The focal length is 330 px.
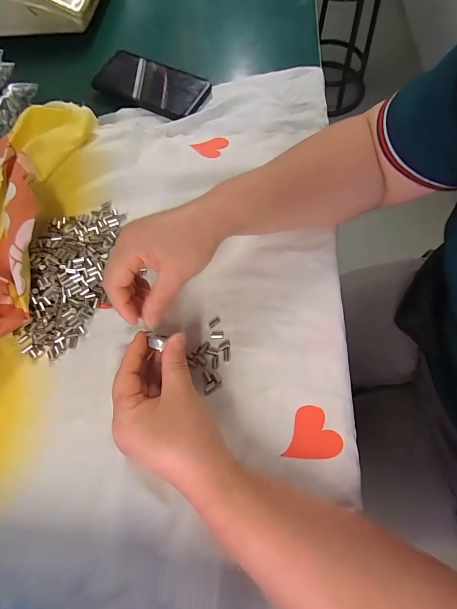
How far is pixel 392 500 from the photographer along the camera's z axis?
14.37 inches

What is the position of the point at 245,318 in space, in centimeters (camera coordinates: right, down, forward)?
(1.7, 1.3, 32.1)

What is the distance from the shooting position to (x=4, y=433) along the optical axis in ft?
0.95

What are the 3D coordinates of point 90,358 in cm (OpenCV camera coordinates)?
(-13.5, 5.2, 31.6)

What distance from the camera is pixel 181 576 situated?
0.781ft

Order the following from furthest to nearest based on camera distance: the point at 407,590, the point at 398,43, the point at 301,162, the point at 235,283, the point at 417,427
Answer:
the point at 398,43
the point at 417,427
the point at 235,283
the point at 301,162
the point at 407,590

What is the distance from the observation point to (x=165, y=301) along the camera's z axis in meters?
0.26

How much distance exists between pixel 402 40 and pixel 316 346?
5.798ft

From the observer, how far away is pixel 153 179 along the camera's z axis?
1.255 ft

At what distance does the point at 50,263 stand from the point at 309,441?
313 millimetres

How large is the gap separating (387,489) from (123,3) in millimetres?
886

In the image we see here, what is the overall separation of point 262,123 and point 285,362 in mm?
310

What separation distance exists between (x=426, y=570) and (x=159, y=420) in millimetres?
192

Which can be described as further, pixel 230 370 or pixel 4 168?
pixel 4 168

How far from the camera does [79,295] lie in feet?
1.10

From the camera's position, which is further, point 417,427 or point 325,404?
point 417,427

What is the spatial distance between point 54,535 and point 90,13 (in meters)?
0.69

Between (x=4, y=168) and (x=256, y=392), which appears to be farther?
(x=4, y=168)

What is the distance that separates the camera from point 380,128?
296 mm

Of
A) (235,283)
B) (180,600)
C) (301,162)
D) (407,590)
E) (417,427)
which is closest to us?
(407,590)

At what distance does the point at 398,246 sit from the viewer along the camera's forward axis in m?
0.81

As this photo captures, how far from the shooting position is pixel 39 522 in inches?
10.11

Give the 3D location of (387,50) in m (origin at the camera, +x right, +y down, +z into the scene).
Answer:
(0.697, -1.115, 1.432)
